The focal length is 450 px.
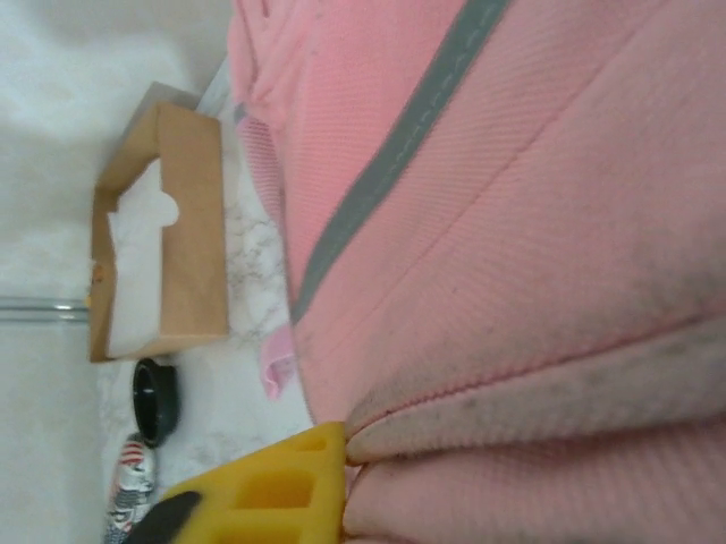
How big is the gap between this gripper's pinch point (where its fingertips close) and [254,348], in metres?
0.275

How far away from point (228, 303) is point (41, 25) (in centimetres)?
27.0

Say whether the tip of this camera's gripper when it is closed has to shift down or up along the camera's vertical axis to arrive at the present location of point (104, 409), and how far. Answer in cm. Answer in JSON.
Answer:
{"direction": "down", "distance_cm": 15.3}

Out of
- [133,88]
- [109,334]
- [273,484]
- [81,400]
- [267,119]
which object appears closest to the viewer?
[273,484]

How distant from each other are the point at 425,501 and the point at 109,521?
52.9cm

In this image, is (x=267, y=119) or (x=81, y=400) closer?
(x=267, y=119)

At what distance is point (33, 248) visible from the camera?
0.602m

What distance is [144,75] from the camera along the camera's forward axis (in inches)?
16.76

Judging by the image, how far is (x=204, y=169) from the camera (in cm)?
39.9

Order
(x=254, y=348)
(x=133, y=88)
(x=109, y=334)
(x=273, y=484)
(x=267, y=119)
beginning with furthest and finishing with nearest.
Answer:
(x=109, y=334), (x=133, y=88), (x=254, y=348), (x=267, y=119), (x=273, y=484)

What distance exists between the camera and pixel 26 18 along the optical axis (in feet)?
1.154

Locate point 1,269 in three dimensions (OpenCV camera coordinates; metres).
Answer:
(-0.505, -0.009, 0.618)

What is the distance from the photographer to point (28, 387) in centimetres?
66.8

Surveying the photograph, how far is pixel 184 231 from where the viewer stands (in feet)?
1.218

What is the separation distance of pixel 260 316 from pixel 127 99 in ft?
0.905

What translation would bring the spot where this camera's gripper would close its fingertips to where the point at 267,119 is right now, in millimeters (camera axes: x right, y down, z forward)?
(-50, -117, 138)

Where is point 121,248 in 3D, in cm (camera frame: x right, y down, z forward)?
(-28.1, -3.2, 51.8)

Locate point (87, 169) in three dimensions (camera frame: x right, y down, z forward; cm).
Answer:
(-31.5, -12.2, 50.7)

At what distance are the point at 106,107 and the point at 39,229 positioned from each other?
0.768 feet

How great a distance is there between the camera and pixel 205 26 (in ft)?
1.316

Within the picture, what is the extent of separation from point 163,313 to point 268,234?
0.102 m

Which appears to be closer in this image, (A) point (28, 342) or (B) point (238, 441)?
(B) point (238, 441)

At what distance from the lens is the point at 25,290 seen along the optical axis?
26.86 inches

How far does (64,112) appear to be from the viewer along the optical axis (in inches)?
17.12

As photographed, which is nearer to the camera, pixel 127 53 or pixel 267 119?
pixel 267 119

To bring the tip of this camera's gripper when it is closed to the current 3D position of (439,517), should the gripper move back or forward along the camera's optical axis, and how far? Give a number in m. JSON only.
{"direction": "back", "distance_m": 0.034}

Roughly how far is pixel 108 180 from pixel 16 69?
152mm
